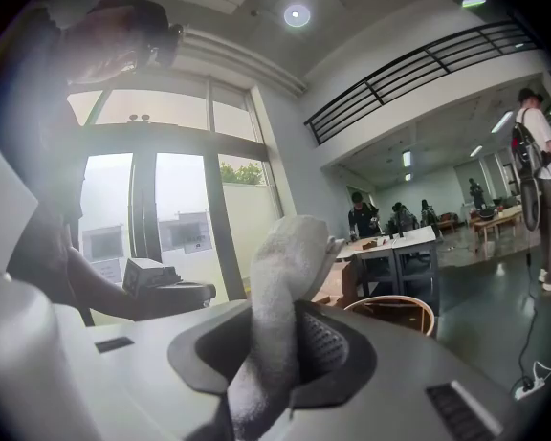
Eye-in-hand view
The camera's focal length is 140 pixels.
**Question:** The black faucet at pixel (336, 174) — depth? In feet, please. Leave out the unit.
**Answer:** Not found.

**Question:** Locate any table and estimate the distance from the camera (feet).
**Answer:** (396, 314), 3.3 feet

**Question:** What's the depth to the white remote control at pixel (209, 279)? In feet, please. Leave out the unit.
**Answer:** No white remote control in view.

